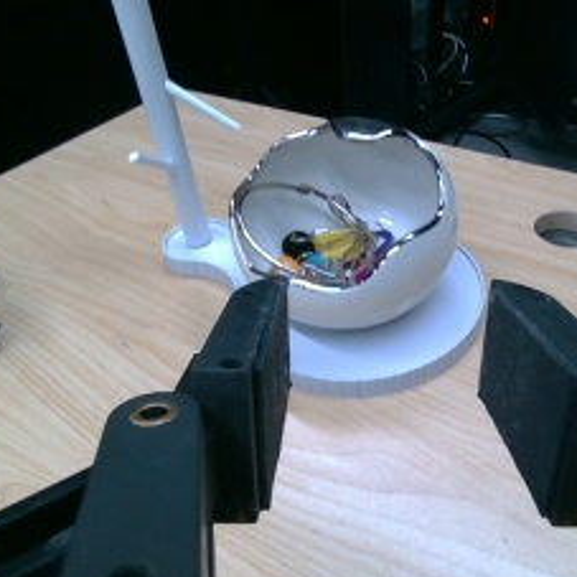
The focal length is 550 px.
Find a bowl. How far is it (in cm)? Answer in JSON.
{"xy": [344, 224], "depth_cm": 37.7}
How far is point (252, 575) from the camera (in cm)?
25.6
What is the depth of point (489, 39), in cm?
192.0
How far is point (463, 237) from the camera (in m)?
0.43
